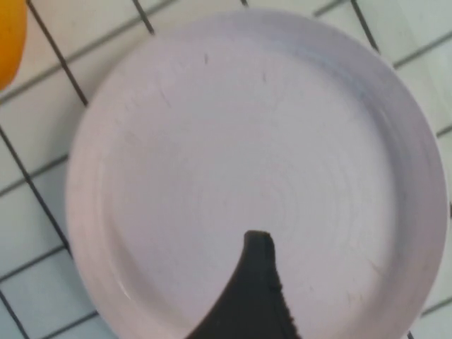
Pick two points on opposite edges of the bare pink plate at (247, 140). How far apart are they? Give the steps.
True size ≈ 19.8 cm
Opposite edges: (68, 174), (443, 174)
Size in the image = 443 - 68 = 375 px
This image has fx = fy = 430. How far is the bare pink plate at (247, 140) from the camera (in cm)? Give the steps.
Distance = focal length · true size / size in the image = 430 · 19.8 / 375 = 22.7 cm
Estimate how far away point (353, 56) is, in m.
0.22
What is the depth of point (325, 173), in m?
0.23
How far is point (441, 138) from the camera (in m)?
0.23
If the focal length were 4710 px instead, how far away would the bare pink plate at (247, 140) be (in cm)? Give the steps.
Distance = focal length · true size / size in the image = 4710 · 19.8 / 375 = 248.7 cm
